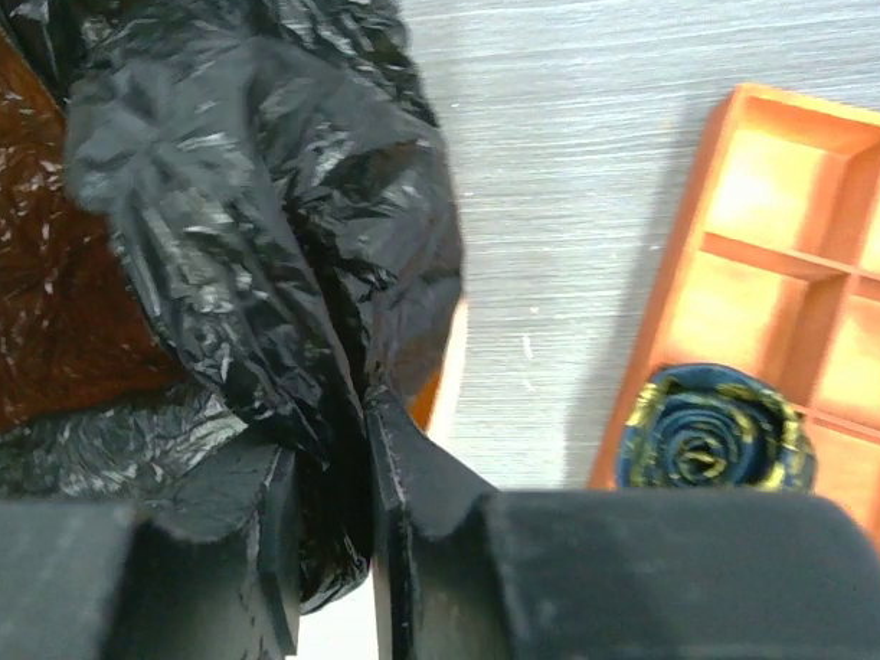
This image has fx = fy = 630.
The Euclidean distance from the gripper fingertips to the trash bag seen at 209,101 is 7.2 centimeters.
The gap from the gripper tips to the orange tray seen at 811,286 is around 37.6 centimeters.
